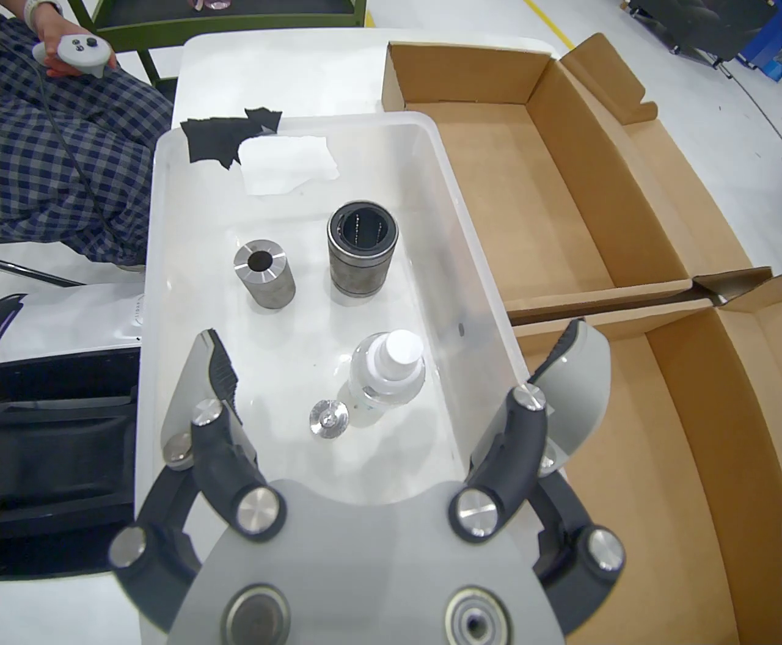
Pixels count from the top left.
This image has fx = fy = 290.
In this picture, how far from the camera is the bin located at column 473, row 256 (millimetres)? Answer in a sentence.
Along the camera's viewing axis, the bin located at column 473, row 256 is 181 millimetres out.
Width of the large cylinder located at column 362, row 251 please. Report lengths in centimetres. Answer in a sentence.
To fit around the large cylinder located at column 362, row 251, the fingers should spread 4.7 centimetres.
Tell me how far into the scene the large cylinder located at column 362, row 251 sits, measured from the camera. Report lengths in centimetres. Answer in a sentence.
The large cylinder located at column 362, row 251 lies at roughly 20.5 centimetres from the camera.
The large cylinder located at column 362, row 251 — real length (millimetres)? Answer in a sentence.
Physically, the large cylinder located at column 362, row 251 is about 81 millimetres in length.
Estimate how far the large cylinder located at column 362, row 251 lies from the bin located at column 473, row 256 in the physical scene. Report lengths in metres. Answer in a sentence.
The estimated distance from the large cylinder located at column 362, row 251 to the bin located at column 473, row 256 is 0.075 metres.
